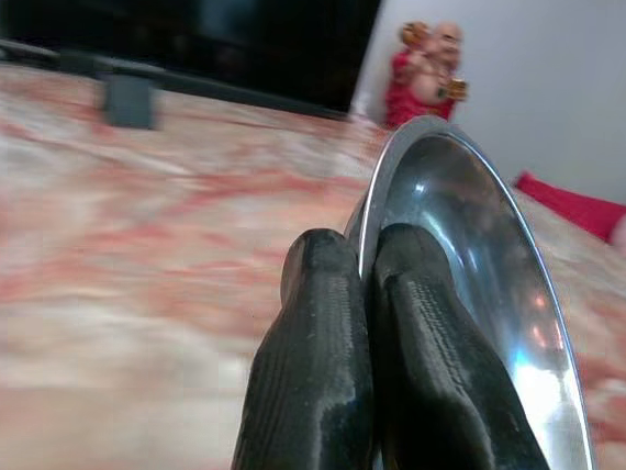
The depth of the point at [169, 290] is 31 centimetres.
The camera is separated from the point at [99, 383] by 23 centimetres.
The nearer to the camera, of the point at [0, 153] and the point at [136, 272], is the point at [136, 272].
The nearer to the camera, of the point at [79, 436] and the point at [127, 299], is the point at [79, 436].
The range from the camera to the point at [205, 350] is 27 centimetres.
